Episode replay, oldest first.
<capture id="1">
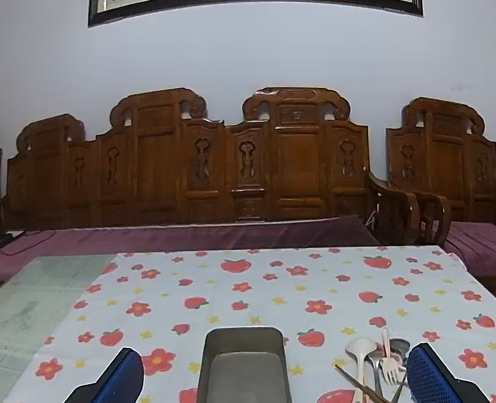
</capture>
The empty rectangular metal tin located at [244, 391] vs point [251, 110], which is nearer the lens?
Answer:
empty rectangular metal tin located at [244, 391]
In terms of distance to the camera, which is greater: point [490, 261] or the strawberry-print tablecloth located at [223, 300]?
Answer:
point [490, 261]
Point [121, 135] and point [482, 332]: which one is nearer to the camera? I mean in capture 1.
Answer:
point [482, 332]
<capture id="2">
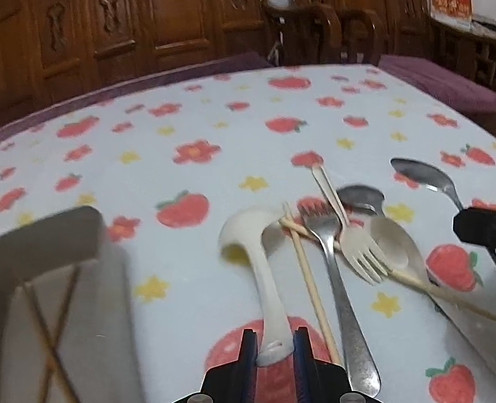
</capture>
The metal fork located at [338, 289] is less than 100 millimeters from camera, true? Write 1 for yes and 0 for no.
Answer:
0
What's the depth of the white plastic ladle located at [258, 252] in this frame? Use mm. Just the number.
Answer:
227
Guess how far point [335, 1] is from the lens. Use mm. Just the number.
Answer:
1192
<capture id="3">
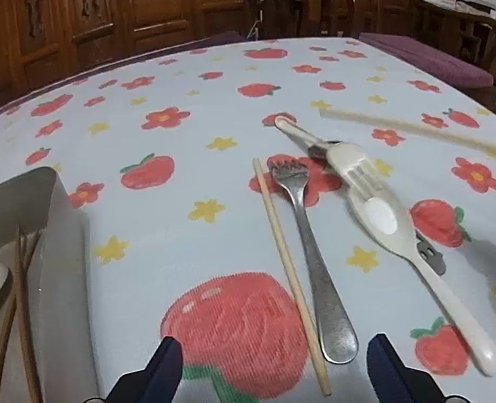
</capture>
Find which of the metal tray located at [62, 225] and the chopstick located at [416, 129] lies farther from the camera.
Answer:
chopstick
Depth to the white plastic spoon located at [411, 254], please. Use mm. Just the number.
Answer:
190
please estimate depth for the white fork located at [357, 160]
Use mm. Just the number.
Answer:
225
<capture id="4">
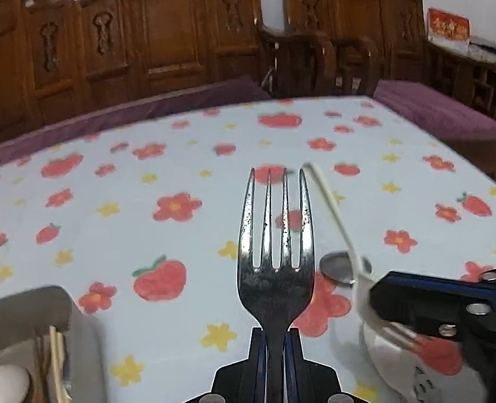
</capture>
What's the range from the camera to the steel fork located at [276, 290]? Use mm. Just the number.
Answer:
117
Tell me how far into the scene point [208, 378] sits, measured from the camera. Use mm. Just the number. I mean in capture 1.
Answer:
455
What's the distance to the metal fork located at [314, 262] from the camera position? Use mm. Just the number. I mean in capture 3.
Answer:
190
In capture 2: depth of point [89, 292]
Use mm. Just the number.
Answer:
226
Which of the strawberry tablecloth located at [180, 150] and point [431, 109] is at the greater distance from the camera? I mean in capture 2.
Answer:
point [431, 109]
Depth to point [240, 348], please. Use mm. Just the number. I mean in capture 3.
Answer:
153
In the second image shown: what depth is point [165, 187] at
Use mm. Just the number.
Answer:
328
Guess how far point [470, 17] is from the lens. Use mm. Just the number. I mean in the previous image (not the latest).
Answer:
947
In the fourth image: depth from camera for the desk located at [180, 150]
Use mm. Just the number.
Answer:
485
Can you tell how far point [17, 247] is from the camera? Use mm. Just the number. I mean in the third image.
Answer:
207
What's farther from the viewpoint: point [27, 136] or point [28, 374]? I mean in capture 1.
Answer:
point [27, 136]
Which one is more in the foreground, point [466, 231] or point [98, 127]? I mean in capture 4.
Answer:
point [466, 231]
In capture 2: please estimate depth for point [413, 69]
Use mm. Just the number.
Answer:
1050
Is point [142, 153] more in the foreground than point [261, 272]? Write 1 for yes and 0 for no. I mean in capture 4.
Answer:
0
